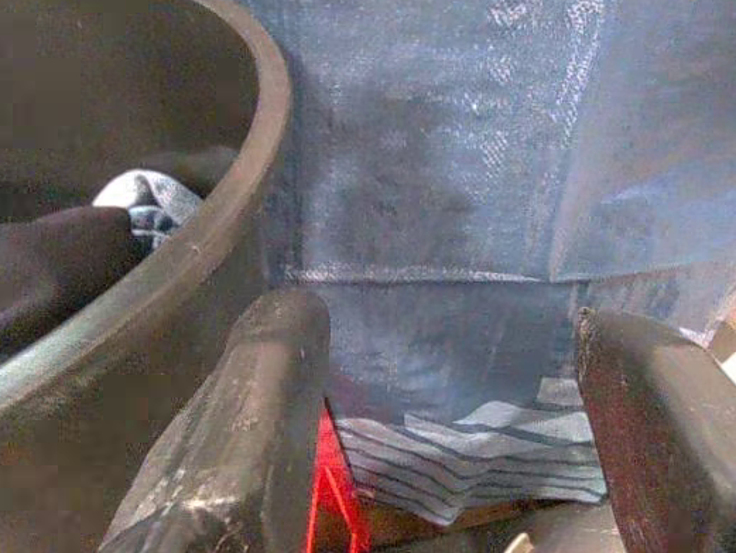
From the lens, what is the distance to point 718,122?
0.329m

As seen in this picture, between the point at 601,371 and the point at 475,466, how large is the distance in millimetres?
561

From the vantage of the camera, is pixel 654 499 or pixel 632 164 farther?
pixel 632 164

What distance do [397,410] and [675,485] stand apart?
17.61 inches

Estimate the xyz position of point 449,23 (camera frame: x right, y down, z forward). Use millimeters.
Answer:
(39, -120, 263)

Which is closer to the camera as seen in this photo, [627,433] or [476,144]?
[627,433]

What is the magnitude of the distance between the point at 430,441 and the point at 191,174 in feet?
1.269

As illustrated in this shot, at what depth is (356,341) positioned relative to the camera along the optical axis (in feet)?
1.393

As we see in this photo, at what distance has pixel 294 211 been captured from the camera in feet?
1.119

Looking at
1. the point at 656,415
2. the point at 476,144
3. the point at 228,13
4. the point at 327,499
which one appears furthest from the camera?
the point at 327,499

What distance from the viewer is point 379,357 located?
0.440 meters

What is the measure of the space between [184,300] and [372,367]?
13.32 inches

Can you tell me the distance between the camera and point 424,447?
55.8 centimetres

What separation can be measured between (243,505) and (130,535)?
0.037ft

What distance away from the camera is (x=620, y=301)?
0.425 m

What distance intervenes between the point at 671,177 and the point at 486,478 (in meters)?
0.419

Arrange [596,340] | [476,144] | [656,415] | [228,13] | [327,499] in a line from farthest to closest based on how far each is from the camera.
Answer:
1. [327,499]
2. [476,144]
3. [228,13]
4. [596,340]
5. [656,415]

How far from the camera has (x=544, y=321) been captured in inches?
17.16

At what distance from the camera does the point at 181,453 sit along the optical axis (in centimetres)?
6.3

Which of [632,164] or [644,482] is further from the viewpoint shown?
[632,164]

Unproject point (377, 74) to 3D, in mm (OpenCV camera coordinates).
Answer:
(5, -101, 281)

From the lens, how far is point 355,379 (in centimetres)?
45.9

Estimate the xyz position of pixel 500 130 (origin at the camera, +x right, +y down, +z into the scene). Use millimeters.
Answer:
(74, -81, 309)
